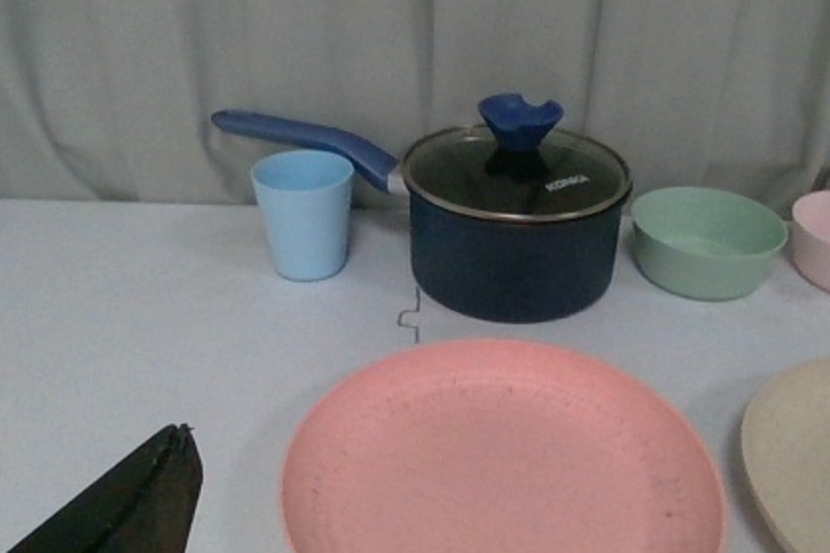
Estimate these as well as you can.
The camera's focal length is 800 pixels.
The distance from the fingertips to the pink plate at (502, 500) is 35 cm.
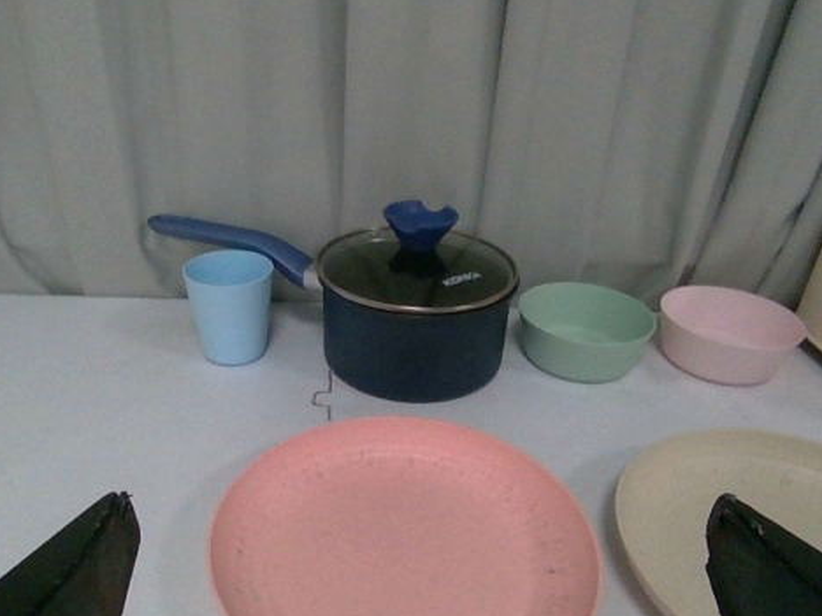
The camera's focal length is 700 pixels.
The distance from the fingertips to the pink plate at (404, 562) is 35 cm.
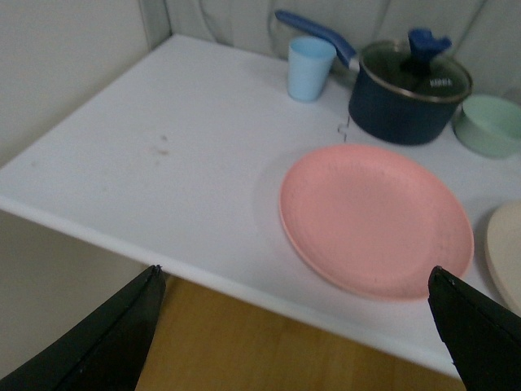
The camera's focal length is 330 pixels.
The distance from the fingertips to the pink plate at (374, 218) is 33 cm.
